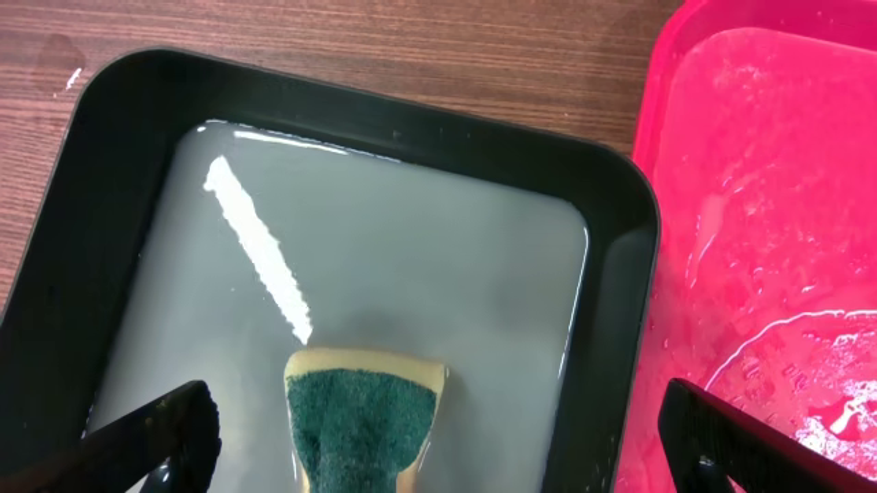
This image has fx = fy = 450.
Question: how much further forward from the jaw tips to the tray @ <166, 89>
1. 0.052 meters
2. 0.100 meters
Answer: 2. 0.100 meters

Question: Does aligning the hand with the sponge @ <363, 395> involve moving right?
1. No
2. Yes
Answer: 1. No

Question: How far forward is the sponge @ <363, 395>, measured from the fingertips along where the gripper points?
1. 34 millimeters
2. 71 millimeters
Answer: 1. 34 millimeters

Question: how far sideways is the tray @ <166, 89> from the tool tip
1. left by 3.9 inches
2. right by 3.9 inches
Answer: 1. left by 3.9 inches

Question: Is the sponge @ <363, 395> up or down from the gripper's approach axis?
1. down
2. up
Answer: 1. down

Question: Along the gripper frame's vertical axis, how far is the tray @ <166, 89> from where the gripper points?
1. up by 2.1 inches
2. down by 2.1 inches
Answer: 1. up by 2.1 inches

